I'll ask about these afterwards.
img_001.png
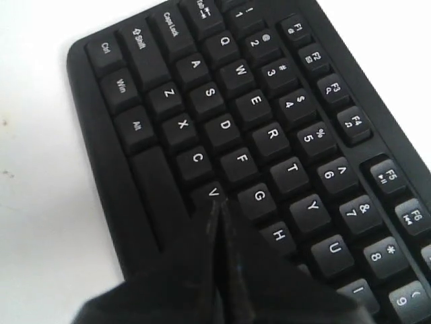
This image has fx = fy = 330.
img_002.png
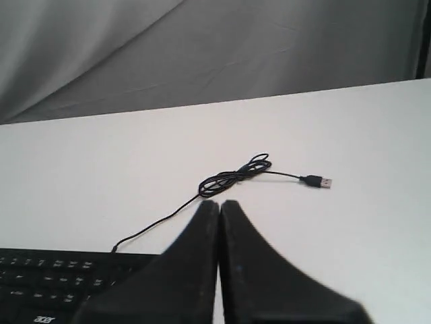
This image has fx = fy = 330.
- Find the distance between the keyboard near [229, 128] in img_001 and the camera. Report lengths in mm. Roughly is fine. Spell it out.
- one hundred sixty-one millimetres
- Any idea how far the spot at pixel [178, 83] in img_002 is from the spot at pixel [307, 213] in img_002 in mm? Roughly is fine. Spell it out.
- eight hundred eighty-six millimetres
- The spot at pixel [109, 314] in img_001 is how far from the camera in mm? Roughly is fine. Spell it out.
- fifty millimetres
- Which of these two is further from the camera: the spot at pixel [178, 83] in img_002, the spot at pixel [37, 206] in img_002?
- the spot at pixel [178, 83] in img_002
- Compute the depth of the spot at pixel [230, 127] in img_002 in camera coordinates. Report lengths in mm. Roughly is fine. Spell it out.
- six hundred fourteen millimetres
